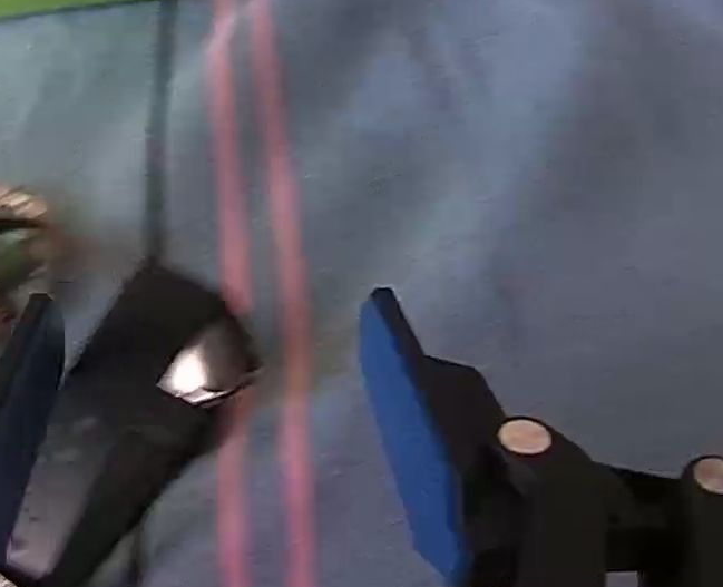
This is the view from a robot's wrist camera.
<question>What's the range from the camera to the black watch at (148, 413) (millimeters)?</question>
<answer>149 millimeters.</answer>
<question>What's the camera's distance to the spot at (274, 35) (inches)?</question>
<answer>8.0 inches.</answer>
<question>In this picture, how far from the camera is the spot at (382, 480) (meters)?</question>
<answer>0.151 meters.</answer>
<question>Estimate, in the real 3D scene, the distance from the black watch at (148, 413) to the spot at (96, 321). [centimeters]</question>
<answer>3.2 centimeters.</answer>
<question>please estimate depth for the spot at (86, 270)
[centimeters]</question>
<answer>17.2 centimeters.</answer>
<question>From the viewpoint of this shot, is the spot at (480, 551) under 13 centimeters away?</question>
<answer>Yes.</answer>
